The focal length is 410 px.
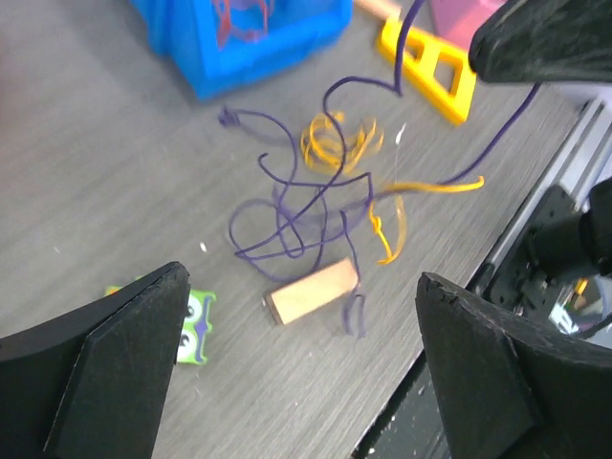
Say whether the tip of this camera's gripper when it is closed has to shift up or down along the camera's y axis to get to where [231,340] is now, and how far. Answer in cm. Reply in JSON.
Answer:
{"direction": "down", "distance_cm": 6.2}

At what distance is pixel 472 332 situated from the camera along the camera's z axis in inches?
3.91

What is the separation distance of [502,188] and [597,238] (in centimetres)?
12.4

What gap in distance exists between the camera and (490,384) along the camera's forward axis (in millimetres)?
89

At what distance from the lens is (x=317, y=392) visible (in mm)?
313

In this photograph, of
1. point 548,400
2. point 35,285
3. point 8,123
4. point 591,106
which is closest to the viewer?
point 548,400

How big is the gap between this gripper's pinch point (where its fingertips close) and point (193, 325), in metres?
0.154

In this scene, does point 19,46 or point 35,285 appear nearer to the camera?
point 35,285

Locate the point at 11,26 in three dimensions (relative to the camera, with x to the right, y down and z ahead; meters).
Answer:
(-0.219, -0.151, 0.307)

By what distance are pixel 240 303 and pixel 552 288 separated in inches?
12.97

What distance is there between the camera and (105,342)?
89 millimetres

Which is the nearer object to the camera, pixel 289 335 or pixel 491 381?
pixel 491 381

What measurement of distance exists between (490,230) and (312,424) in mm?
270

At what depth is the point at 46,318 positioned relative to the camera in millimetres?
262

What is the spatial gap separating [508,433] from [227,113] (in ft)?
1.068

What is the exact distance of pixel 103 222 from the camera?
0.291m

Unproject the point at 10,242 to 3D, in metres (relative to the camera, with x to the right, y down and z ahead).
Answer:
(-0.191, 0.008, 0.266)

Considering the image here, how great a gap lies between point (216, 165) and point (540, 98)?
0.451 metres

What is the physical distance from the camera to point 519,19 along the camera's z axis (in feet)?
0.351

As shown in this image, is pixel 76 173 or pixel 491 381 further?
pixel 76 173

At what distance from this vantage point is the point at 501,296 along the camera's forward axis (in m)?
0.401

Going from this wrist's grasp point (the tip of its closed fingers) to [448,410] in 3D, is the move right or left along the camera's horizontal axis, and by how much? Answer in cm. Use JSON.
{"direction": "right", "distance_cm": 4.2}

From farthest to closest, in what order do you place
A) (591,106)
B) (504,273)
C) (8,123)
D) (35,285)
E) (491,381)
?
(591,106) → (504,273) → (8,123) → (35,285) → (491,381)

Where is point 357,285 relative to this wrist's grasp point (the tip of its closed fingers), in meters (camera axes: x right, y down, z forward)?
(0.044, 0.027, 0.189)

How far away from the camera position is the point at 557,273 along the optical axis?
0.412m

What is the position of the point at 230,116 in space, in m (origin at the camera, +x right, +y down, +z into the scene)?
(-0.064, -0.097, 0.355)

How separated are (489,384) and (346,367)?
0.250 m
